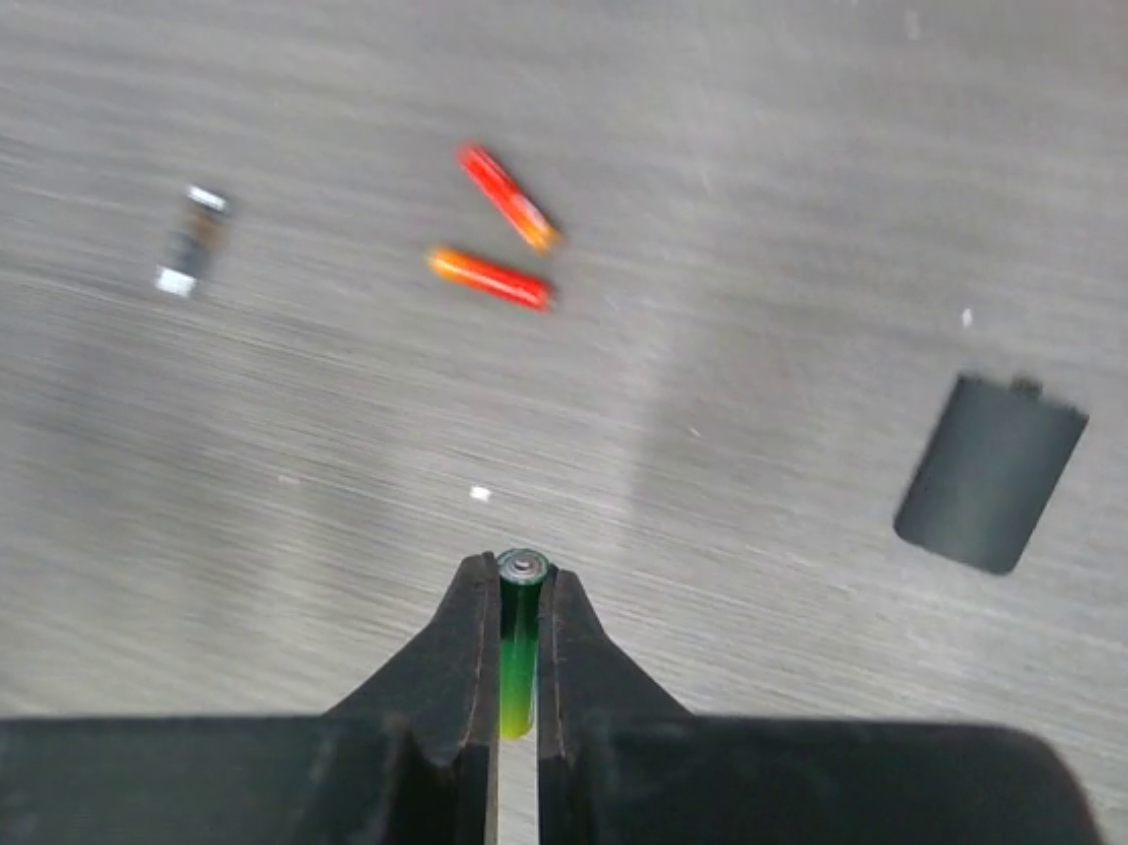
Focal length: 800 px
What's the minimum gripper opening that fits around the black battery located at column 1003, row 445?
Side to side, the width of the black battery located at column 1003, row 445 is about 4 cm.
Pick the farther one: the green battery located at column 523, row 569 or the black battery located at column 1003, row 445.
Between the black battery located at column 1003, row 445 and the green battery located at column 523, row 569, the one that lies farther from the camera is the black battery.
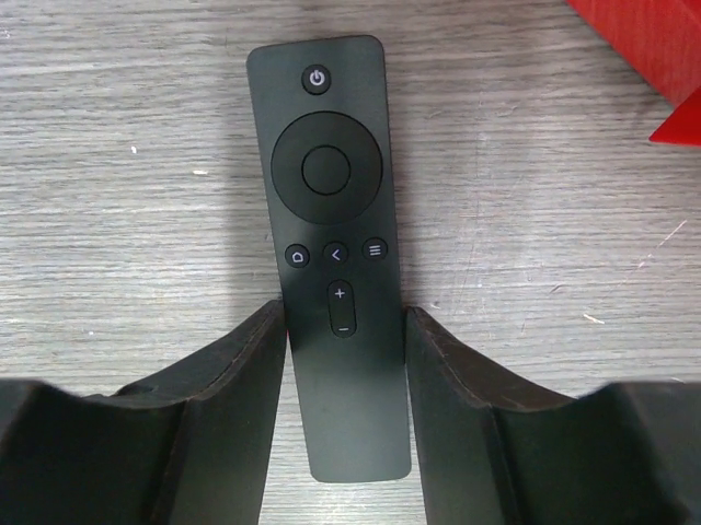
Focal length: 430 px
What's the minimum gripper opening that fits around the slim black remote control located at column 318, row 90?
Side to side, the width of the slim black remote control located at column 318, row 90 is about 4 cm.
